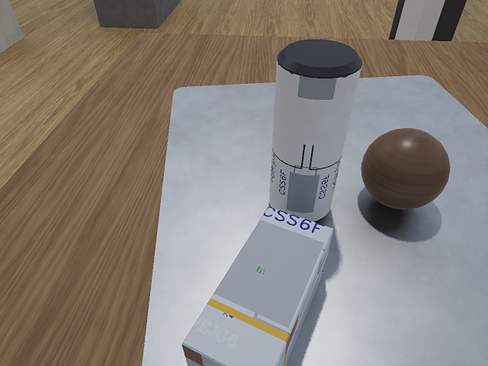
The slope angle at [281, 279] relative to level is 0 degrees.
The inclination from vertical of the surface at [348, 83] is 0 degrees.
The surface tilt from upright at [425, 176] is 28 degrees.
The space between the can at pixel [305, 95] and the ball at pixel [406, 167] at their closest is 24 millimetres.
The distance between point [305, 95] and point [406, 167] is 104 millimetres.
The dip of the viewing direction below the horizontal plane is 42 degrees.
